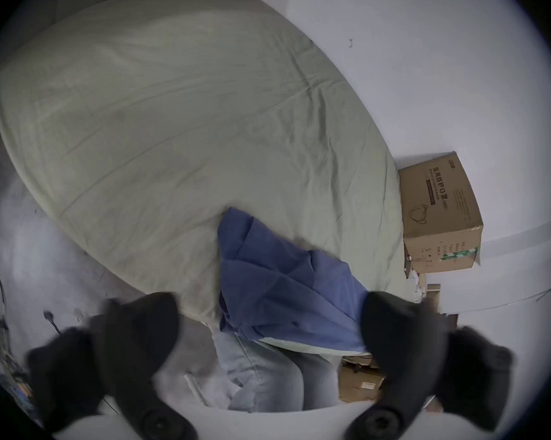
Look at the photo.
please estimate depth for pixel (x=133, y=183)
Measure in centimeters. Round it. Approximately 14 centimetres.
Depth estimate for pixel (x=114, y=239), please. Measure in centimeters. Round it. Approximately 12 centimetres.
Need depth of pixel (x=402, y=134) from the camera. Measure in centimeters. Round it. Estimated at 92 centimetres.
